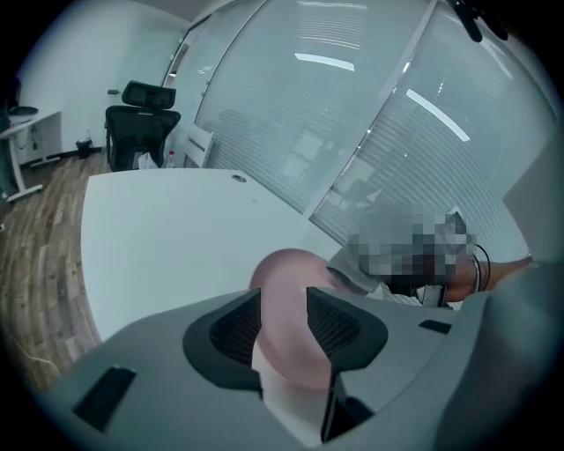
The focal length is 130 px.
Q1. So how far away from us is the spot at pixel column 174, row 151 in this picture? I need it in cm. A rough figure will do.
A1. 93 cm.

Q2. In the actual world, the spot at pixel column 390, row 167 is how far from the plate at column 290, row 283? I need it in cm. A rough figure will do.
A2. 48 cm.

Q3. Estimate the camera's range to the plate at column 290, row 283. I need it in cm. A rough figure will do.
A3. 25 cm.

Q4. nearer the camera? the spot at pixel column 204, row 131 or the spot at pixel column 390, row 167
A4. The spot at pixel column 390, row 167.

